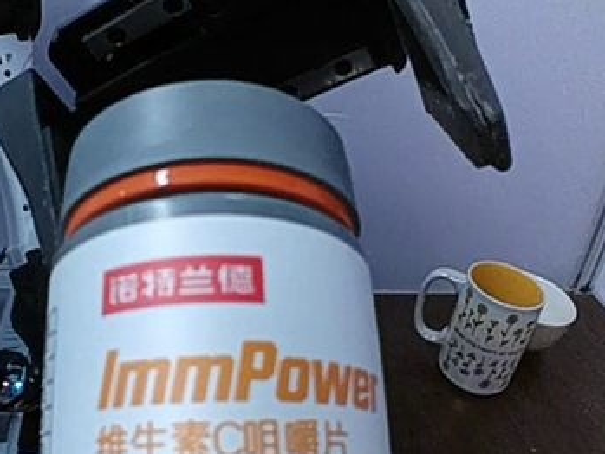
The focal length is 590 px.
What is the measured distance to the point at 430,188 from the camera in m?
0.769

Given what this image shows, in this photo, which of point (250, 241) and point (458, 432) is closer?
point (250, 241)

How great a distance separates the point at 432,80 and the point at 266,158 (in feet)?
0.273

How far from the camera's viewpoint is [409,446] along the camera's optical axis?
52.2 centimetres

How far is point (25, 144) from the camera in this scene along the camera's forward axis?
13.9cm

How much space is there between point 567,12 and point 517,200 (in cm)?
27.2

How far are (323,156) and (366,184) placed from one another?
660 mm

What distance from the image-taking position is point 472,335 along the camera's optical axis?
57.3cm

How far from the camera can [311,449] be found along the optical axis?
0.063 m

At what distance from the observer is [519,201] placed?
813mm

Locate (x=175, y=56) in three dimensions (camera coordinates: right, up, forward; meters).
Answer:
(-0.037, 0.052, 0.171)

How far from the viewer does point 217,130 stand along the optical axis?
0.080 meters

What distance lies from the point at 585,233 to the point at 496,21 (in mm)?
383

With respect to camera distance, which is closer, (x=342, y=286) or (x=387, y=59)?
(x=342, y=286)

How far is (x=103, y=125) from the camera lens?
84mm

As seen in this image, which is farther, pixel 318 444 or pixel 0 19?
pixel 0 19

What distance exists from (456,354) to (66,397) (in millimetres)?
572

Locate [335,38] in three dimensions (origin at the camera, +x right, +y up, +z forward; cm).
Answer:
(1.1, 5.8, 17.8)

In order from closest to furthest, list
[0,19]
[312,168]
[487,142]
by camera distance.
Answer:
[312,168] → [487,142] → [0,19]

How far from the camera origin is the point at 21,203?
0.435 metres

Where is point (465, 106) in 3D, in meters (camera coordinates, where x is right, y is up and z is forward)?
(0.031, 0.023, 0.107)

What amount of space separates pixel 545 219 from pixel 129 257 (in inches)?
34.01

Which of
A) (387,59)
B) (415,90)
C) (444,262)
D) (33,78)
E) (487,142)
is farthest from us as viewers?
(444,262)
